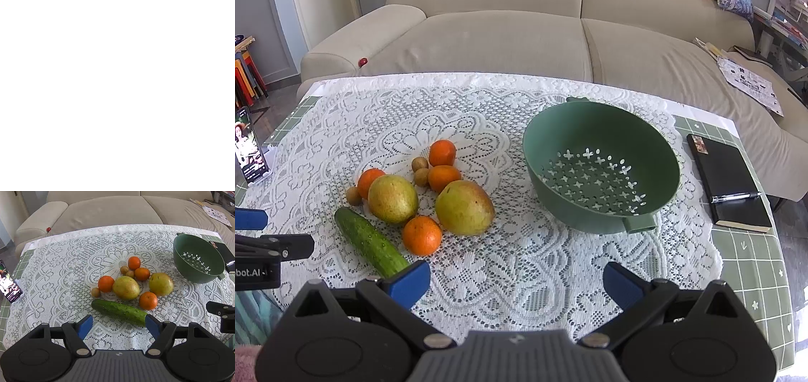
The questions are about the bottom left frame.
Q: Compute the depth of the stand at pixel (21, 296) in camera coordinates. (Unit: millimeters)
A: Its depth is about 349 mm.
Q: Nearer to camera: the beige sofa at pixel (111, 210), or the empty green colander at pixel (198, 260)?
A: Going with the empty green colander.
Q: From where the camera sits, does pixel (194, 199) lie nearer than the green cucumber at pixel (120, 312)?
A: nope
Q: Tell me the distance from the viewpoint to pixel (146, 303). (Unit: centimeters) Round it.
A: Close to 29 cm.
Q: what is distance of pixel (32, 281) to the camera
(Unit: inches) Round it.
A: Depth: 15 in.
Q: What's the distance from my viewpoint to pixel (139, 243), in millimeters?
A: Close to 461 mm.
